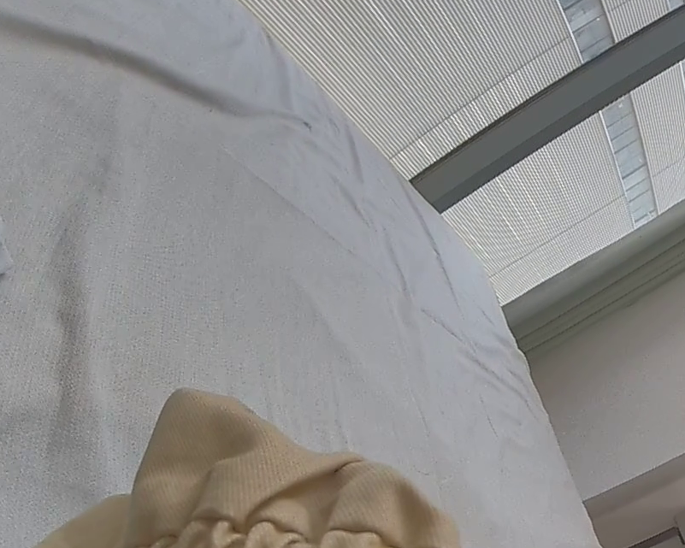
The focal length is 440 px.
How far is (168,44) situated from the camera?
505 mm

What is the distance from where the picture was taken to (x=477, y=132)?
1432 millimetres

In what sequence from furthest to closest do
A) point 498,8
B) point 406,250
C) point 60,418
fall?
1. point 498,8
2. point 406,250
3. point 60,418

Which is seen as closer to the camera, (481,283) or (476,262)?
(481,283)

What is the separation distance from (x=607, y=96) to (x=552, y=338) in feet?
3.723

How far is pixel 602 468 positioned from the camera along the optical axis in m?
1.657

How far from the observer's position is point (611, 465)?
163.8 cm

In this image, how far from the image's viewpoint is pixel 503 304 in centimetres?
191.5

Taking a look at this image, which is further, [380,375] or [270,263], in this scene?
[380,375]

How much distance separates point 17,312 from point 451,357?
638 millimetres

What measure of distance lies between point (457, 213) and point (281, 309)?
50.23 inches

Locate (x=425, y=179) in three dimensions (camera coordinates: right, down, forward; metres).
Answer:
(0.285, -0.336, 1.525)

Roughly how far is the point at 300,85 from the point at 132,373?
0.801m

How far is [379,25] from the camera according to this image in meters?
1.114

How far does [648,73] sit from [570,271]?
87.9cm

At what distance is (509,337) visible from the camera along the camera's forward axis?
4.398ft

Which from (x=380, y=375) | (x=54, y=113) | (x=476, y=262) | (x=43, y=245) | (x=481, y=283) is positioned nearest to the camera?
(x=43, y=245)

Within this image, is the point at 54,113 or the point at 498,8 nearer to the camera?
the point at 54,113

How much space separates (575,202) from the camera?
1.588 metres

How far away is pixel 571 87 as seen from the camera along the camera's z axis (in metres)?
1.287

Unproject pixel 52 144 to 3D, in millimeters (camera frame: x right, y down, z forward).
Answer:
(-208, -95, 288)

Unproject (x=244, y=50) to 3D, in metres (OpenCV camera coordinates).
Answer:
(-0.175, -0.384, 0.729)

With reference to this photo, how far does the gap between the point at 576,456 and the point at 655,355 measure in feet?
1.968
